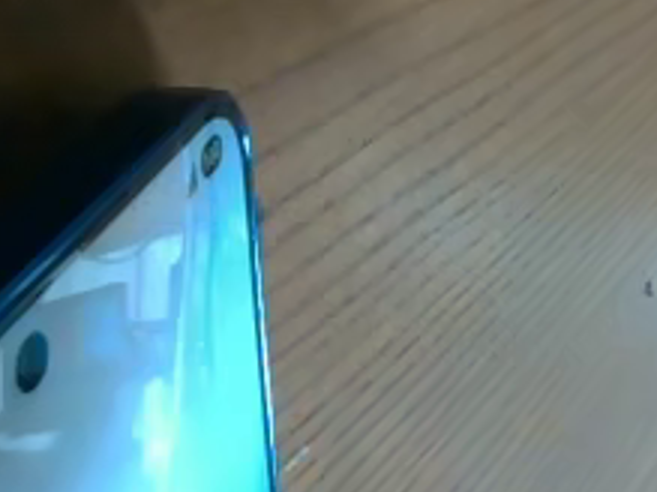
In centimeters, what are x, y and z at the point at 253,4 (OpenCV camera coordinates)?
(-0.8, -2.5, 10.4)

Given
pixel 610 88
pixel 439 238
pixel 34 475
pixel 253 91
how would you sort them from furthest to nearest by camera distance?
pixel 610 88 > pixel 439 238 > pixel 253 91 > pixel 34 475

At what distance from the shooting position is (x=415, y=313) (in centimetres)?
14.8

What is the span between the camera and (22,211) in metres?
0.077

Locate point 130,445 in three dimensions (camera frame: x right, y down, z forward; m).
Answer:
(-0.014, 0.015, 0.079)

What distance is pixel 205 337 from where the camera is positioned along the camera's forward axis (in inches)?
3.38

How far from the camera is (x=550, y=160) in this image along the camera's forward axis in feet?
0.569

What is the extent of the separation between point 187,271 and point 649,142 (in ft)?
0.528

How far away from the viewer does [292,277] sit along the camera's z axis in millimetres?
121

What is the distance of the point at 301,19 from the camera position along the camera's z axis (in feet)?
0.362

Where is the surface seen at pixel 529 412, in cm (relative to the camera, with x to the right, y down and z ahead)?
(4.0, 3.3, 19.4)

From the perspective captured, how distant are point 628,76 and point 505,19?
61 mm

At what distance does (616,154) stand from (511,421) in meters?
0.060

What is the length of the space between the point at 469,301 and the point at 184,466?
8.3 centimetres

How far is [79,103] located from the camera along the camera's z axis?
90mm

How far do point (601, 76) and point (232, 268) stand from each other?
0.119 metres

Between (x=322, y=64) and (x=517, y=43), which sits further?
(x=517, y=43)

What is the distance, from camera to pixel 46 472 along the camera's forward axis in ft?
0.234

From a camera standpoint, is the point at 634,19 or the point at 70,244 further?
the point at 634,19

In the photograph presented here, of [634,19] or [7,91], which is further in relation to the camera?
[634,19]

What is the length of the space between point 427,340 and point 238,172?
0.073 m

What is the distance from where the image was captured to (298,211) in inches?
4.68

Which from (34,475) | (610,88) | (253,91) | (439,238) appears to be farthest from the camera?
(610,88)
